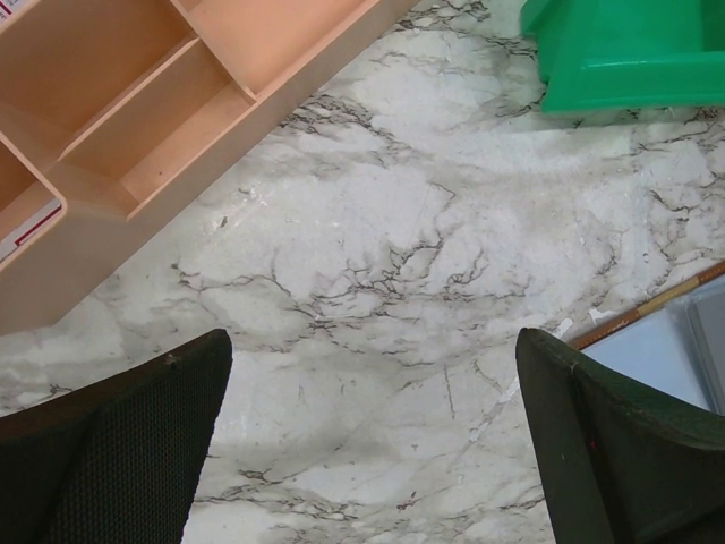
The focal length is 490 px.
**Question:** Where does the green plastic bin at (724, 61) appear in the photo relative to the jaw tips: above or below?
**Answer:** above

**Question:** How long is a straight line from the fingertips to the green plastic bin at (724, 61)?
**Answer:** ~228 mm

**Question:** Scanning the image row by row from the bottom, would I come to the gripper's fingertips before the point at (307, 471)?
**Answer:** no

